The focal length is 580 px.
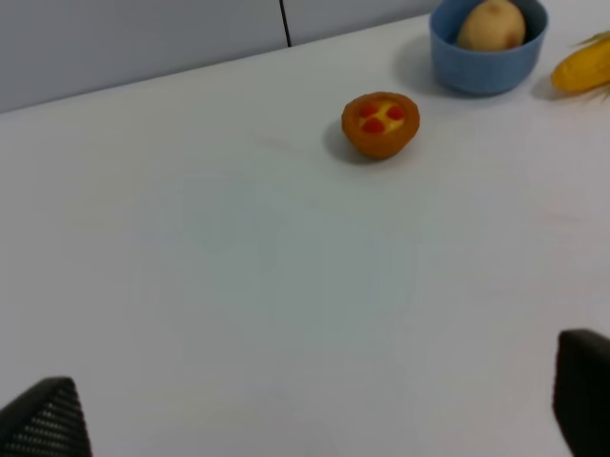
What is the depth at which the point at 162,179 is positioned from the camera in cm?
59.2

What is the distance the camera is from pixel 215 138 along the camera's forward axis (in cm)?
62.6

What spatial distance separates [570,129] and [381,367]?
314 mm

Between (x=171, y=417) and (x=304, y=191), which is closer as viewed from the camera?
(x=171, y=417)

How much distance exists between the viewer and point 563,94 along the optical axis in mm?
598

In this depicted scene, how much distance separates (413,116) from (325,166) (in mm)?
96

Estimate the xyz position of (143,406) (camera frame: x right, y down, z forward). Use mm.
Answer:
(-117, 132, 425)

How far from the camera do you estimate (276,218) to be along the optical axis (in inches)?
21.09

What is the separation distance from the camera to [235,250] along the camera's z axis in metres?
0.515

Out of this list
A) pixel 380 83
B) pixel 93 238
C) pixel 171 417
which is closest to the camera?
pixel 171 417

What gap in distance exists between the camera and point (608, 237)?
0.474 m

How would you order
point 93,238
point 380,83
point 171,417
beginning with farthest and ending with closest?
point 380,83 → point 93,238 → point 171,417

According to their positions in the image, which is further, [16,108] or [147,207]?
[16,108]

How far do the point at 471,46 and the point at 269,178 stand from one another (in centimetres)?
24.3

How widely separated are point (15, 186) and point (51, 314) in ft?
0.625

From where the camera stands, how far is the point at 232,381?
1.410 ft

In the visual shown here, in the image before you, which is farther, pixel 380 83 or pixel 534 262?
pixel 380 83

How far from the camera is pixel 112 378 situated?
1.455 ft

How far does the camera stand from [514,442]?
37.5 cm

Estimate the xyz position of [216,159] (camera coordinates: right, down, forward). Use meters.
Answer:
(-0.090, -0.068, 0.602)

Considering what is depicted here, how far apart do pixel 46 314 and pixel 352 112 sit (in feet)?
1.067

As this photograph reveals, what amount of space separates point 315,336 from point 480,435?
0.135 m

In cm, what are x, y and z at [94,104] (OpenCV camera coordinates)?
(-25.1, -14.5, 70.1)
